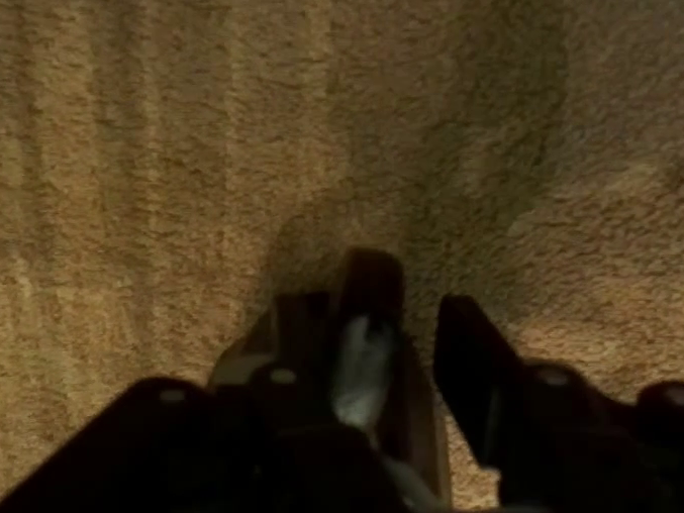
Tell me the distance between the camera and the spot at (89, 299). Use centimetres. Answer: 23.5 cm
Which is farther away in this picture, the spot at (680, 264) or the spot at (345, 426)? Answer: The spot at (680, 264)
Depth estimate for the spot at (143, 289), please. Use centimetres. Answer: 23.2 cm
What's the distance from my viewpoint to the spot at (663, 395) (centimetres)? Answer: 12.8 cm
